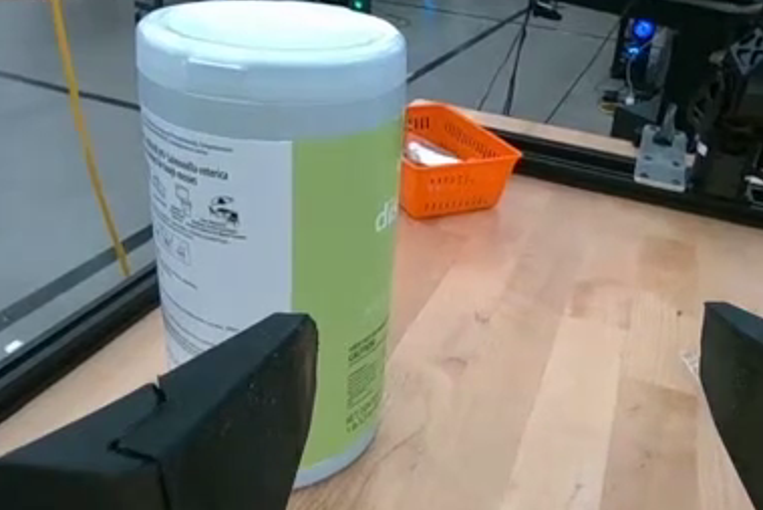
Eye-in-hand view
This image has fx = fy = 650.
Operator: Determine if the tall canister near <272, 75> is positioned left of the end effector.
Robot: yes
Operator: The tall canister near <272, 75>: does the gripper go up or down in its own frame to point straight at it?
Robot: up
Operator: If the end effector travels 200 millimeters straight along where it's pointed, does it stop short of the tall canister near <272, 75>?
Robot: no
